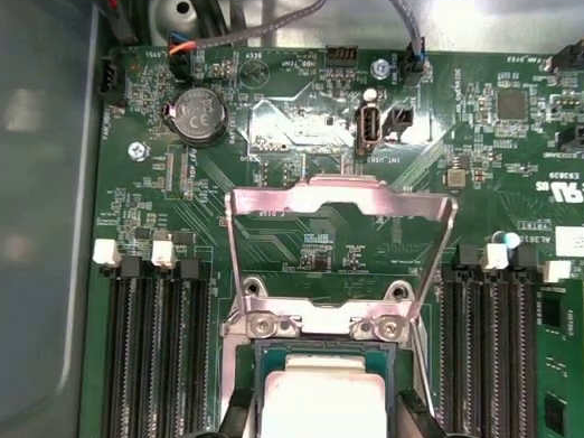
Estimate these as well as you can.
Assess if the spot at (581, 236) is at a larger distance from the camera than the spot at (15, 197).
Yep.

What's the distance to the spot at (102, 86) from the camera position, in meters?
0.168 metres.

How far into the scene is the spot at (572, 10), counting from the camera, in meters?
0.192 metres.

From where this photo was taken, how far away is the spot at (41, 236), in meters?
0.143 metres.

